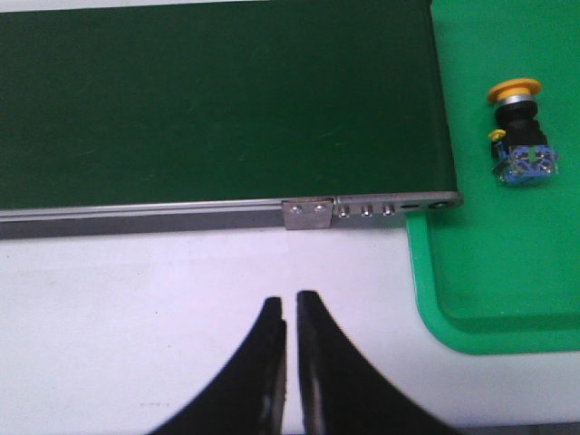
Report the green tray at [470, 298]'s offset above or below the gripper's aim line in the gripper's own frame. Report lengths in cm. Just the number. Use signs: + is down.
+10.1

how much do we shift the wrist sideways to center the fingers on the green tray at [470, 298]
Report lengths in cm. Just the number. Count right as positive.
+12.8

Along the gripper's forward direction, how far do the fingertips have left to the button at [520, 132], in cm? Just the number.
22.2

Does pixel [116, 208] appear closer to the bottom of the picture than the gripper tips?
no

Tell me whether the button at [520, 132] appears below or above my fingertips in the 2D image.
above

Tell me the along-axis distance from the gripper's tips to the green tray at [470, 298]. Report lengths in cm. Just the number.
17.5

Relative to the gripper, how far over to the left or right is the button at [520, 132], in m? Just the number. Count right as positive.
+0.167

